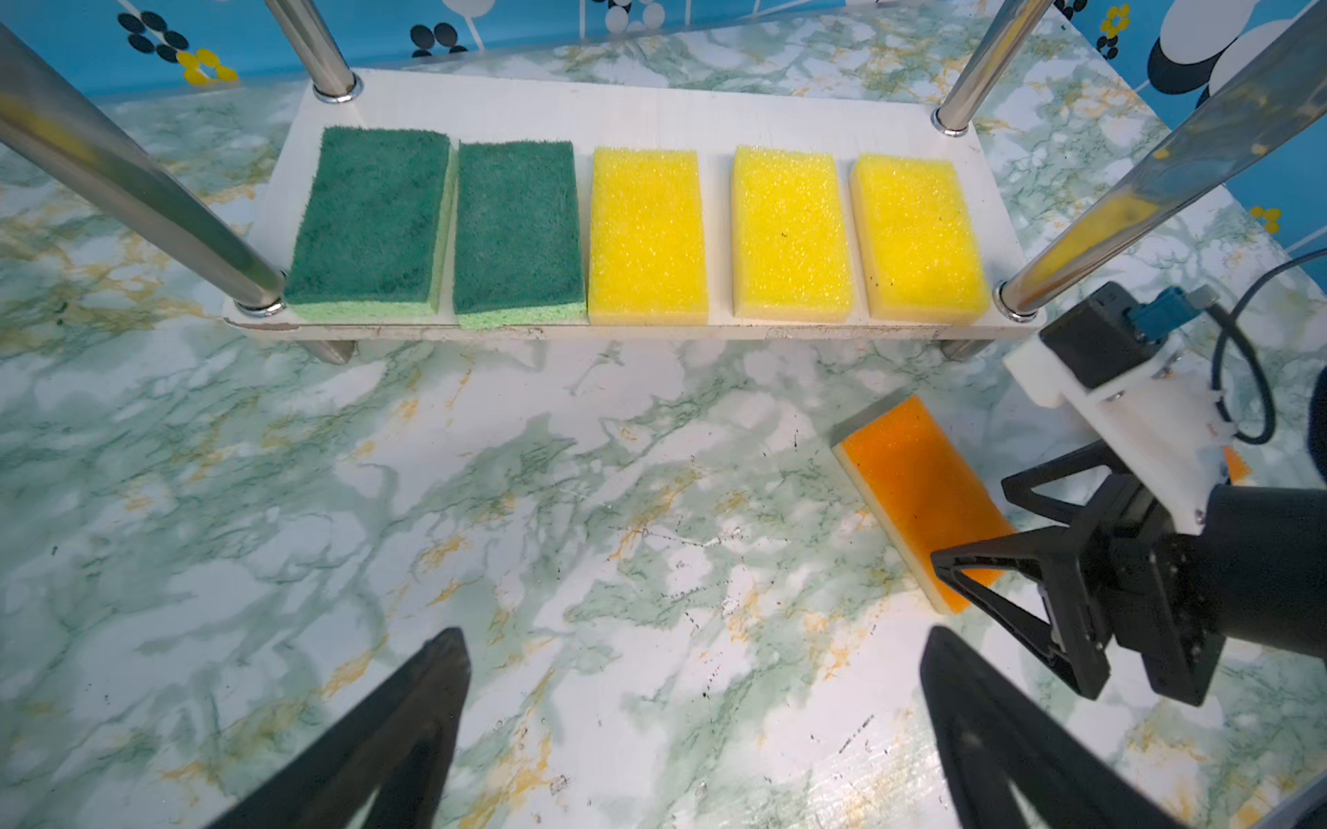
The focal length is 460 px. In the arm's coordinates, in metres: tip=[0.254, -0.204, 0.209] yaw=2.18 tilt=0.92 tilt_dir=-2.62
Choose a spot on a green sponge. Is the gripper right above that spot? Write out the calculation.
Green sponge: pixel (518, 220)
Going straight down, the gripper lands at: (649, 634)
Offset right in the image ≈ -0.086 m
Offset up in the image ≈ 0.205 m
Image right, in the arm's axes = (cos(yaw), sin(yaw)) = (cos(2.18), sin(2.18)) = (-0.572, 0.820)
Image up, in the arm's axes = (-sin(yaw), cos(yaw)) = (-0.820, -0.572)
Move = offset right · image right + offset up · image up = -0.086 · (-0.572, 0.820) + 0.205 · (-0.820, -0.572) = (-0.119, -0.188) m
Goal = tip + move = (0.254, -0.204) + (-0.119, -0.188) = (0.135, -0.392) m
Length of the move = √((-0.119)² + (-0.188)²) = 0.222 m
Lined up (within 0.02 m)? 0.222 ≥ 0.02, so no
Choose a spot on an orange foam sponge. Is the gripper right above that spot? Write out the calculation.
Orange foam sponge: pixel (919, 485)
Going straight down, the gripper lands at: (649, 634)
Offset right in the image ≈ 0.173 m
Offset up in the image ≈ 0.080 m
Image right, in the arm's axes = (cos(yaw), sin(yaw)) = (cos(2.18), sin(2.18)) = (-0.572, 0.820)
Image up, in the arm's axes = (-sin(yaw), cos(yaw)) = (-0.820, -0.572)
Move = offset right · image right + offset up · image up = 0.173 · (-0.572, 0.820) + 0.080 · (-0.820, -0.572) = (-0.165, 0.096) m
Goal = tip + move = (0.254, -0.204) + (-0.165, 0.096) = (0.089, -0.108) m
Length of the move = √((-0.165)² + 0.096²) = 0.191 m
Lined up (within 0.02 m)? 0.191 ≥ 0.02, so no
